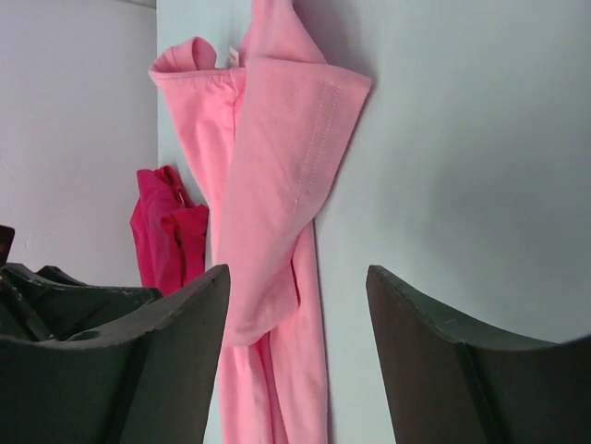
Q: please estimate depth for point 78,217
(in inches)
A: Roughly 23.8 in
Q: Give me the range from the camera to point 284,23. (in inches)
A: Roughly 8.1 in
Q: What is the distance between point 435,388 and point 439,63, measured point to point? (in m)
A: Roughly 0.140 m
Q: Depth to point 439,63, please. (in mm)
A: Roughly 160 mm
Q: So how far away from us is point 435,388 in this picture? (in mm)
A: Roughly 77 mm
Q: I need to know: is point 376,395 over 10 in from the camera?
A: No
